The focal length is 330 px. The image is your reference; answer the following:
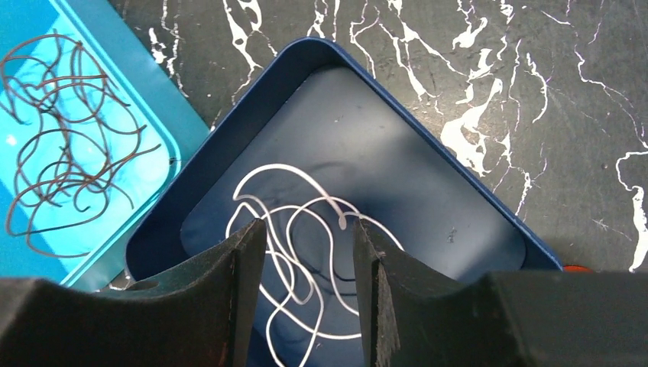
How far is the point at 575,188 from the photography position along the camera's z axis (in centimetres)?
19.5

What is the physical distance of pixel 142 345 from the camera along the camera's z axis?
5.2 centimetres

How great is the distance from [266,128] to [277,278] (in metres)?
0.108

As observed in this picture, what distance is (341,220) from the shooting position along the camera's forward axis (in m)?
0.226

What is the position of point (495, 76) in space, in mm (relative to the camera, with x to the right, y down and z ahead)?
(103, -67, 199)

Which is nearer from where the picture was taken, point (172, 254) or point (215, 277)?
point (215, 277)

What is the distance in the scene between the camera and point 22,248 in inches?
10.37

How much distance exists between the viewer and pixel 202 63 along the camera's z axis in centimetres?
24.0

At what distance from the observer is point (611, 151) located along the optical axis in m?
0.189

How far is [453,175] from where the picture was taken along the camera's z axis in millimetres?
207

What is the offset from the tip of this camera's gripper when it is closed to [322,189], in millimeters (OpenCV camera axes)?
(6, -16, 77)

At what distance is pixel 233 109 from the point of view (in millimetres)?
174

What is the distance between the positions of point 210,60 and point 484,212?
0.701 feet

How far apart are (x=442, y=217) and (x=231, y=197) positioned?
0.147m

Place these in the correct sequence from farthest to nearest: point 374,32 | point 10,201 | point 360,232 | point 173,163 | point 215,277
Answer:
point 10,201 > point 374,32 > point 173,163 > point 360,232 > point 215,277

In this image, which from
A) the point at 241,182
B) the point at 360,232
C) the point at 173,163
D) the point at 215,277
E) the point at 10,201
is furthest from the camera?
the point at 10,201

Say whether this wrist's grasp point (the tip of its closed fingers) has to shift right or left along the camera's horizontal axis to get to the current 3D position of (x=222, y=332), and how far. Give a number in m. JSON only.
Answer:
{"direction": "left", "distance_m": 0.018}

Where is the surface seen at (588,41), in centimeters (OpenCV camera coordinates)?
(15.0, -8.3, 18.7)

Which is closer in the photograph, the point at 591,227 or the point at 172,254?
the point at 591,227

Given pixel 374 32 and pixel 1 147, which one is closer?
pixel 374 32

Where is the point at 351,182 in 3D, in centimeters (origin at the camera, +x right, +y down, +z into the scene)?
(1.8, -0.3, 22.2)

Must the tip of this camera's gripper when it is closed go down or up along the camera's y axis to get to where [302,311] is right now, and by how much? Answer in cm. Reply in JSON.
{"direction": "down", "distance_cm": 7.2}

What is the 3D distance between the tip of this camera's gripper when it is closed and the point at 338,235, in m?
0.082

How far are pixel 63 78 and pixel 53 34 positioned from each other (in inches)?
1.22

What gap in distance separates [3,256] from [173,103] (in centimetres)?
18.0

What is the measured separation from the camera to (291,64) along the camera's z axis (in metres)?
0.184

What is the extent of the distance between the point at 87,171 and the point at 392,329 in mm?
290
